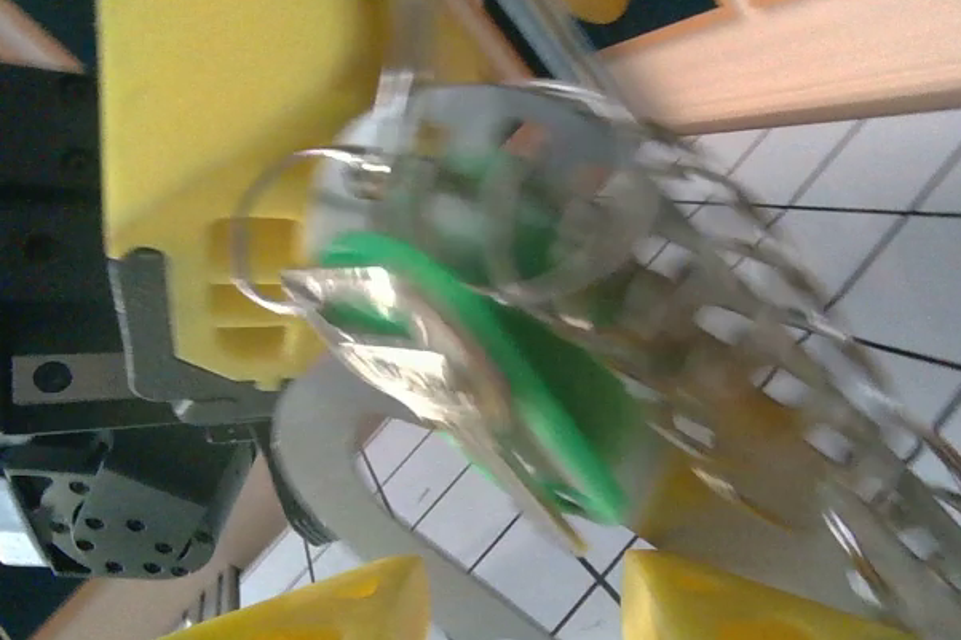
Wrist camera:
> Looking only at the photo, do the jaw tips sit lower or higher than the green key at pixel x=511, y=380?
lower
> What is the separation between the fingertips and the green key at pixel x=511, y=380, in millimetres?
38 millimetres
